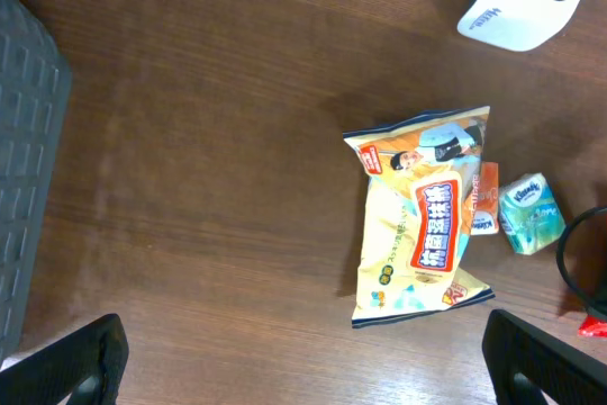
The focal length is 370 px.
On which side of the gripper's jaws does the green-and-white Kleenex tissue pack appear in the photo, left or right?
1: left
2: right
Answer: 2
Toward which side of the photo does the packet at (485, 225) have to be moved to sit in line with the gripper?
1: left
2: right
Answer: 1
